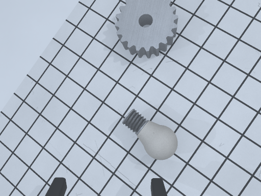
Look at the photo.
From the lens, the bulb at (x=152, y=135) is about 0.155 metres away.
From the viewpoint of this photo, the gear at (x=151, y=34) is 0.172 metres away.
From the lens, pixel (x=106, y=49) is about 0.198 metres away.
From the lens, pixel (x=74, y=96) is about 0.197 metres away.
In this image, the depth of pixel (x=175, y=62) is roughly 0.185 metres.
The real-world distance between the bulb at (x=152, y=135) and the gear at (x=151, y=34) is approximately 0.088 metres.
